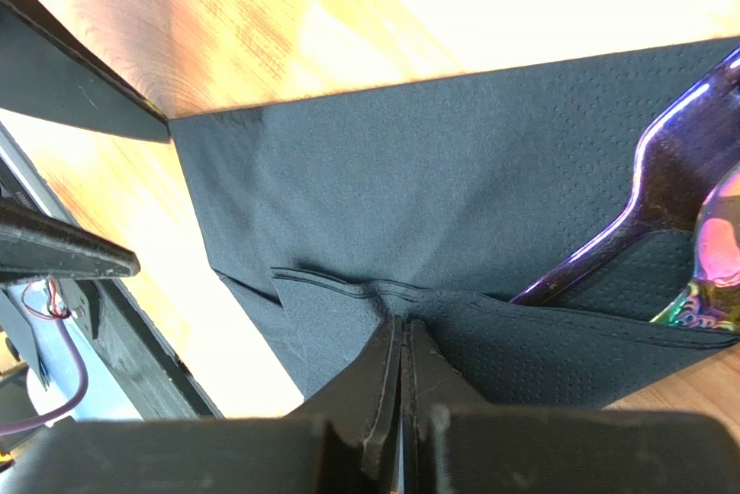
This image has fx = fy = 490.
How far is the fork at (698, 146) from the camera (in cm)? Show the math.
Real size ≈ 1.4 cm
Endpoints: (663, 113), (726, 172)
Size in the image = √((726 − 663)² + (172 − 113)²) = 86 px
Distance from the camera = focal length × real size / size in the image = 490 × 1.4 / 86 = 8.0 cm
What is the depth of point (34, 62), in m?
0.169
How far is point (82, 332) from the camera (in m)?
0.459
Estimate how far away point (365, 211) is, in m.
0.144
